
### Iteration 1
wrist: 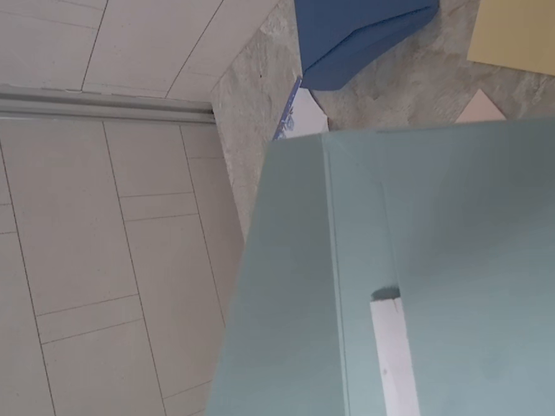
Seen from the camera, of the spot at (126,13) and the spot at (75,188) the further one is the spot at (75,188).
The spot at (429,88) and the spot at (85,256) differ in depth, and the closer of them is the spot at (429,88).

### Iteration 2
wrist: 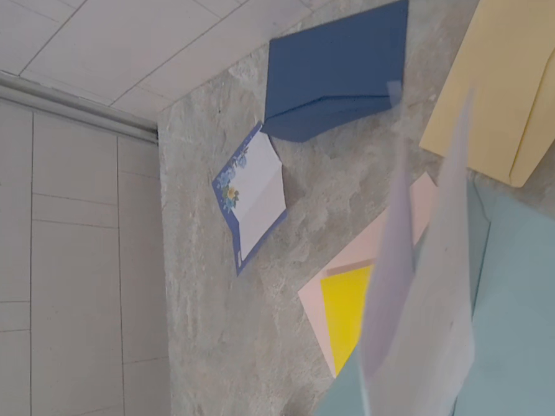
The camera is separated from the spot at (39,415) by 661 millimetres.
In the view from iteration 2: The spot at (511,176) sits 366 millimetres from the camera.
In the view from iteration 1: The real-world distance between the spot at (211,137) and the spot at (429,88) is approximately 524 millimetres.

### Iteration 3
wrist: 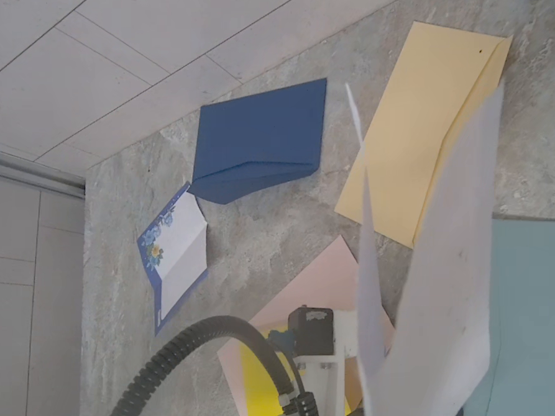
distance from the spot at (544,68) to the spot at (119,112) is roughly 583 millimetres

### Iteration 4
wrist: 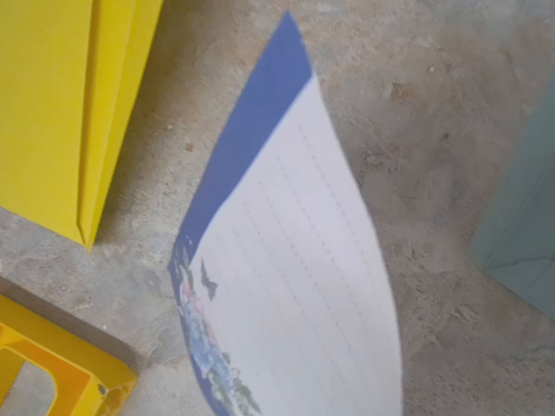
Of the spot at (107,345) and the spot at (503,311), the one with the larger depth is the spot at (107,345).
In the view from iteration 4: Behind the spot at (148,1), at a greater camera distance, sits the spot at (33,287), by 39 millimetres.
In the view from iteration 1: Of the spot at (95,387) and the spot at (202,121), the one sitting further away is the spot at (202,121).

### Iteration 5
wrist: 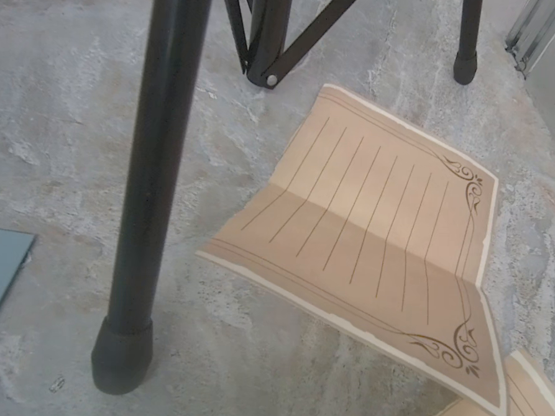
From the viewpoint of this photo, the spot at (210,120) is 263 millimetres away.
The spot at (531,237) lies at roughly 256 millimetres from the camera.

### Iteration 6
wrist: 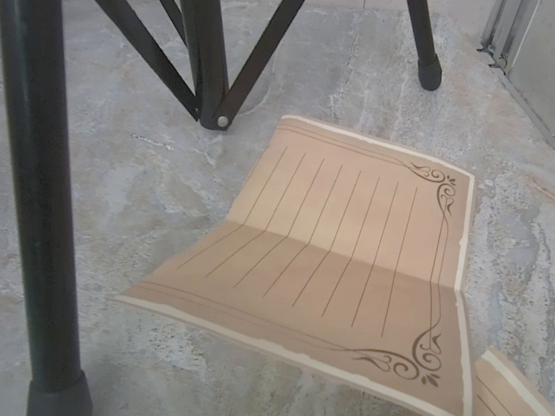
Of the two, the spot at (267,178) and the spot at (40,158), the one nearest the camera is the spot at (40,158).
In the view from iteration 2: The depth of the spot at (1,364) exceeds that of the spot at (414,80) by 191 millimetres.
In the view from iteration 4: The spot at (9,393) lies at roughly 229 millimetres from the camera.
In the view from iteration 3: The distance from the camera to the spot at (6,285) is 761 millimetres.
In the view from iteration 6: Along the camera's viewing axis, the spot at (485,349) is 184 millimetres out.
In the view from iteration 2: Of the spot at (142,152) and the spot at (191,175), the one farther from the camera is the spot at (142,152).
